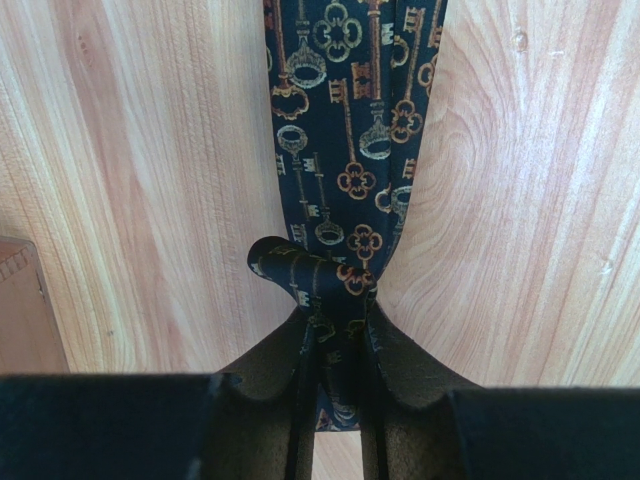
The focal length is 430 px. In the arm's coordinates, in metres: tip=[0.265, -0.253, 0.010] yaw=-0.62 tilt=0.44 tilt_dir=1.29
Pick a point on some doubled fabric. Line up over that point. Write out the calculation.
Doubled fabric: at (353, 47)
Going straight down, the gripper lands at: (340, 299)
Offset right in the picture ≈ 0.005 m
Offset up in the picture ≈ 0.080 m
Picture right, in the arm's axes = (cos(yaw), sin(yaw)) = (cos(-0.62), sin(-0.62)) = (0.814, -0.581)
Picture up, in the arm's axes = (-sin(yaw), cos(yaw)) = (0.581, 0.814)
Move = offset right × picture right + offset up × picture up = 0.005 × (0.814, -0.581) + 0.080 × (0.581, 0.814) = (0.051, 0.062) m
Target = tip + move = (0.265, -0.253) + (0.051, 0.062) = (0.316, -0.191) m
Length of the move = √(0.051² + 0.062²) = 0.080 m
Lined up already (within 0.02 m)? 0.080 ≥ 0.02, so no
